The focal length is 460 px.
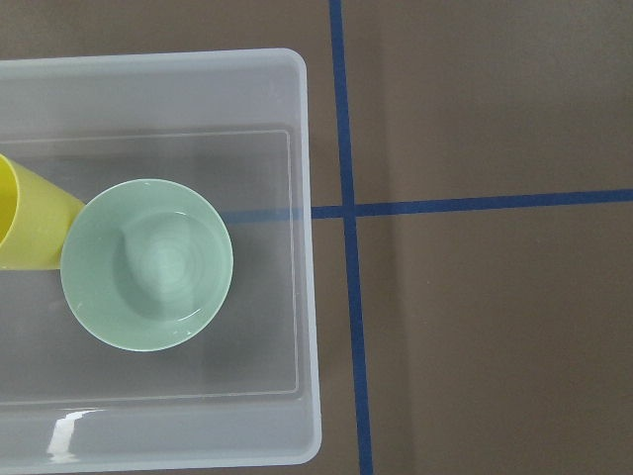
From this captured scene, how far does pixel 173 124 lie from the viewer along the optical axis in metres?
0.375

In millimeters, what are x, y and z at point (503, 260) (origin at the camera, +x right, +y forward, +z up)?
(148, 365, -16)

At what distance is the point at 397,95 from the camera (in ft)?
1.246

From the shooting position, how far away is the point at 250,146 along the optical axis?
14.79 inches

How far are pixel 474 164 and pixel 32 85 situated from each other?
0.327 meters

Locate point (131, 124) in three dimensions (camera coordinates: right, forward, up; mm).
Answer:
(-151, 375, 95)

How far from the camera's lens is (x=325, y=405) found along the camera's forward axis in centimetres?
35.4

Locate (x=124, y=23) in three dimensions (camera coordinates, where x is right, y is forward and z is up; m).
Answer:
(-0.163, 0.387, 0.183)

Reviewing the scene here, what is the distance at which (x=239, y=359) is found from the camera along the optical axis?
1.176 ft

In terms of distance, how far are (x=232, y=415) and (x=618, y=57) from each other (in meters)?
0.425

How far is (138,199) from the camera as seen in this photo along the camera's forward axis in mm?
346

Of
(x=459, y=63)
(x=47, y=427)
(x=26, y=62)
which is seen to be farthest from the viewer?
(x=459, y=63)

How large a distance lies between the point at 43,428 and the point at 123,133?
0.234 metres

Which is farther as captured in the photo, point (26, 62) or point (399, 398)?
point (399, 398)

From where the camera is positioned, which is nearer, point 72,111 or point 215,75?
point 215,75

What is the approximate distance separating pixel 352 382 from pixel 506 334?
126 mm

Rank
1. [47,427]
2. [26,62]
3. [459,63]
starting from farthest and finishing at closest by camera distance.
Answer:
[459,63] > [47,427] > [26,62]

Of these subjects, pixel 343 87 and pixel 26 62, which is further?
pixel 343 87

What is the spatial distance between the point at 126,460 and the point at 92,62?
0.801 feet

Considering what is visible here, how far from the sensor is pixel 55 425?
1.117 ft

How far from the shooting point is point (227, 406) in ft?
1.156

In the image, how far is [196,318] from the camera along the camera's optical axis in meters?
0.354

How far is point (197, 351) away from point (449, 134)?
0.875 feet
